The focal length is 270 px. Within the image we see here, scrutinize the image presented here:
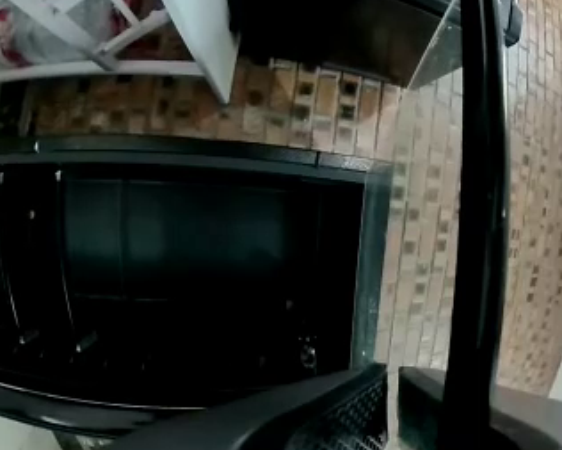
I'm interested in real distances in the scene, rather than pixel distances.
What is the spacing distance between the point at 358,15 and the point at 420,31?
105 millimetres

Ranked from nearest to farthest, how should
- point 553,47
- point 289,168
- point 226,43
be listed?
1. point 289,168
2. point 226,43
3. point 553,47

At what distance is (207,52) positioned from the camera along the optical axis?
422 millimetres

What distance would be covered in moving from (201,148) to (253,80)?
1.381 feet

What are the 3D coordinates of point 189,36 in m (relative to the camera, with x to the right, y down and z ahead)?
(-0.138, -0.244, 0.339)

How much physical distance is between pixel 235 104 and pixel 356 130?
0.311 metres

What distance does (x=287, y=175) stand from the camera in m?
0.342

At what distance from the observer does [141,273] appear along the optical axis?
2.122ft

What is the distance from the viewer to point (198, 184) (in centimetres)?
62.8

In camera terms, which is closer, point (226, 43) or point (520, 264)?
point (226, 43)

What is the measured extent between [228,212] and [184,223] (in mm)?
103

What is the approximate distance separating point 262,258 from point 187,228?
7.11 inches

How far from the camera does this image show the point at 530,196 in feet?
2.295

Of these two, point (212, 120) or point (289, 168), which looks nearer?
point (289, 168)

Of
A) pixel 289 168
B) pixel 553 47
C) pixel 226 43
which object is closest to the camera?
pixel 289 168

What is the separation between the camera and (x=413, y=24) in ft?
1.098

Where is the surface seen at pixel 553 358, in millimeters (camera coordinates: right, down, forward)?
(1352, 726, 802)

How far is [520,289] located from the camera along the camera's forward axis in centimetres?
74.5

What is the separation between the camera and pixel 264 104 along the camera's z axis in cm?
66.7

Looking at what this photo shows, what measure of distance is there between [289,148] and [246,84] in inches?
16.57

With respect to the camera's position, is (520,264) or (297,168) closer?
(297,168)

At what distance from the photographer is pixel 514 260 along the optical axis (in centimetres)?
73.1

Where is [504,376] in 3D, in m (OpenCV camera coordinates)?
(0.933, 0.700, 0.798)
